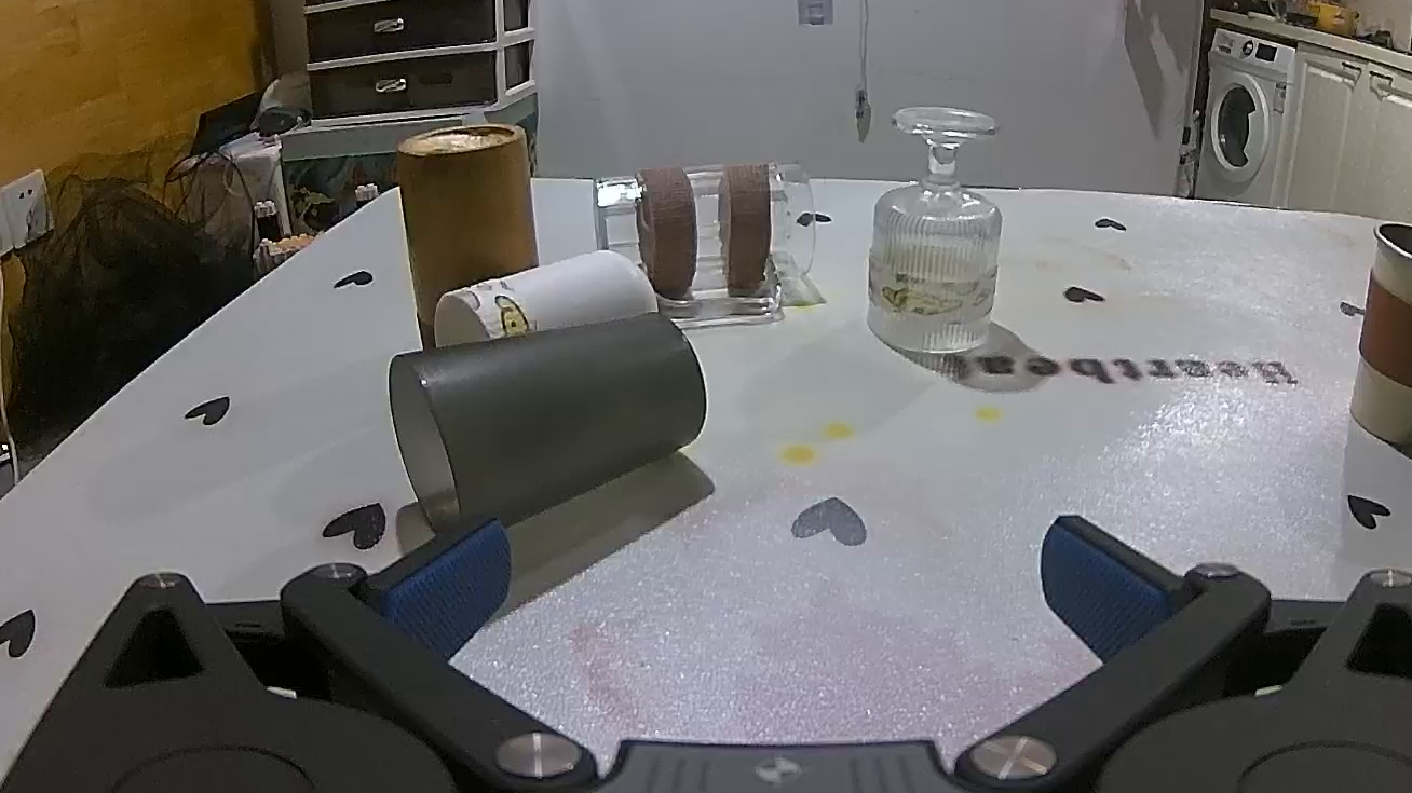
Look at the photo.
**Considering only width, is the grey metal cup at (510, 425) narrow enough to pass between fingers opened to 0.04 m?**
No.

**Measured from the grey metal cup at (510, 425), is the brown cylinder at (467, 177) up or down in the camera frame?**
Up.

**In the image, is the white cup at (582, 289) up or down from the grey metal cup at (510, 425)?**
Up.

